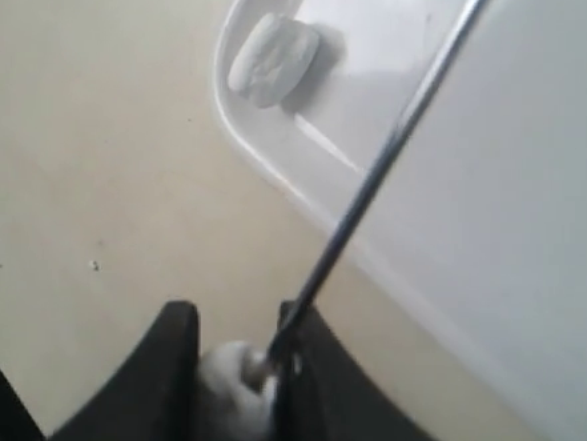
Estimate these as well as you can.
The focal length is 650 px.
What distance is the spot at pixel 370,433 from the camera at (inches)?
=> Close to 3.1 in.
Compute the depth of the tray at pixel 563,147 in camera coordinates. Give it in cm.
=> About 15.8 cm from the camera.
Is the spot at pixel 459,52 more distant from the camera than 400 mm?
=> No.
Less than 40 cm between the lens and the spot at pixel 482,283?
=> Yes.
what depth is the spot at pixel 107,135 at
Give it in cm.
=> 24.9 cm or so.
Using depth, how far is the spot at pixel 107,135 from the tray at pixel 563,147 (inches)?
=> About 6.4 in, straight-line.
